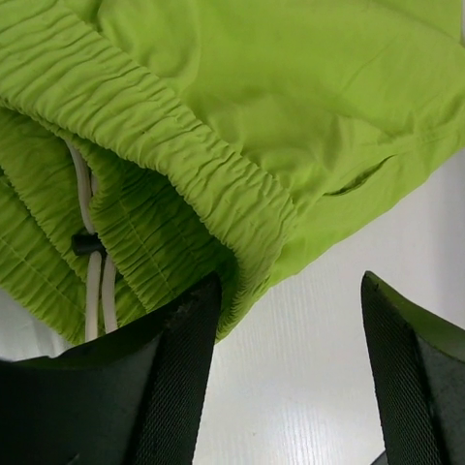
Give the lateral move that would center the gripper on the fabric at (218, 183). 1 inch to the left.
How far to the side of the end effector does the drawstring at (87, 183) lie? 3 inches to the left.
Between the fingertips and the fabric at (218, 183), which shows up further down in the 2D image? In the 2D image, the fingertips appear further down.
